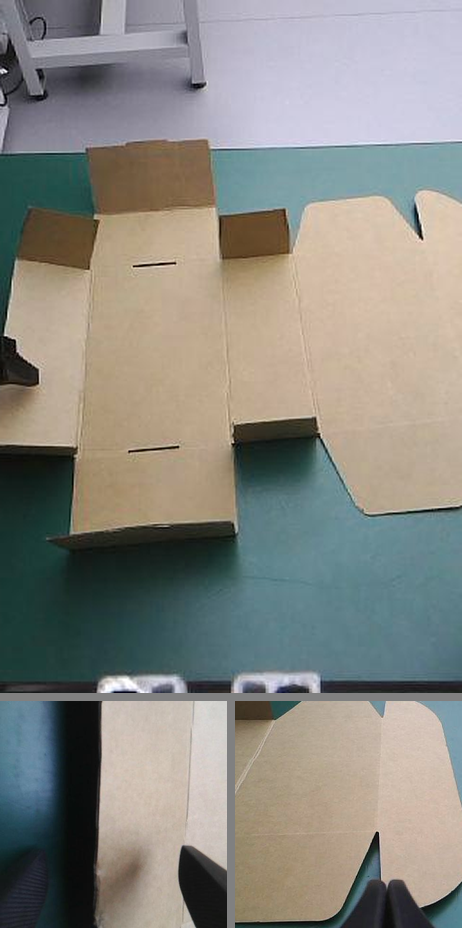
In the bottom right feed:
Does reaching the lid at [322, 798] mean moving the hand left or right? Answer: left
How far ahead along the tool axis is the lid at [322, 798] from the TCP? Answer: about 28 centimeters
